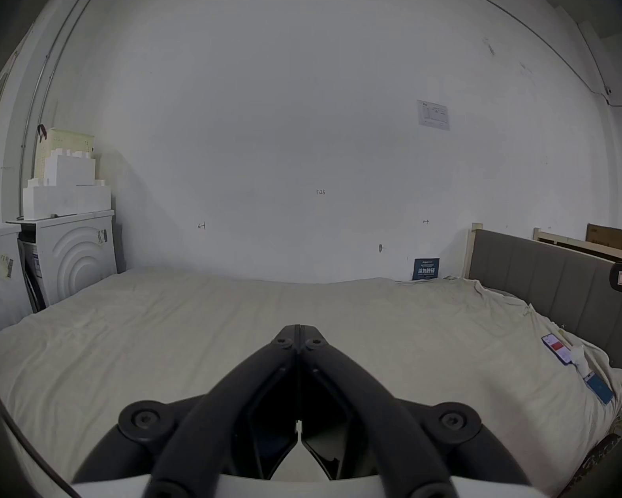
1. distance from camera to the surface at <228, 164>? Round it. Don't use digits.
one hundred six centimetres
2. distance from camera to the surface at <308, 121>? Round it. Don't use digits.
one hundred three centimetres
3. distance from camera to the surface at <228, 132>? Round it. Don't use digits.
one hundred three centimetres
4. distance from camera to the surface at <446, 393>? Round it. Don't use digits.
forty centimetres
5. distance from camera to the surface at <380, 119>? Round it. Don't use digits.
one hundred three centimetres
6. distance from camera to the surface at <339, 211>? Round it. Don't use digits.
one hundred thirteen centimetres
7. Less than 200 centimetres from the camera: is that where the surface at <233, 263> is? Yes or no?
yes
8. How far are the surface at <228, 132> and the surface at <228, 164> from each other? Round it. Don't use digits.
eighteen centimetres
